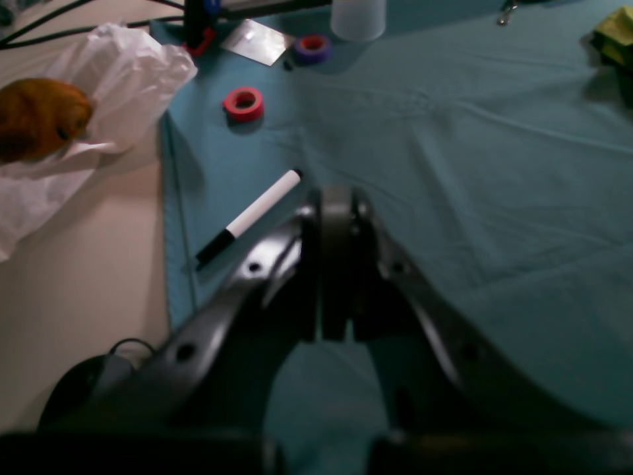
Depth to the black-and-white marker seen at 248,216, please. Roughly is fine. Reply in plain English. Roughly 0.37 meters from the viewpoint.
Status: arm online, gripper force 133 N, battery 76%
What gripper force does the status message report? 133 N
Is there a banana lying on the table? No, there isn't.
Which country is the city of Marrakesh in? Morocco
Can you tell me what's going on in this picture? A dark gripper reaches over a cloth-covered table scattered with a pen-like marker, rolls of tape and other small items, with a furry-looking orange-brown object on a plastic bag to the left.
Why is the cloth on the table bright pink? It isn't pink; it's teal.
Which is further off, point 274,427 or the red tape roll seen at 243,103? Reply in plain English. The red tape roll seen at 243,103 is farther.
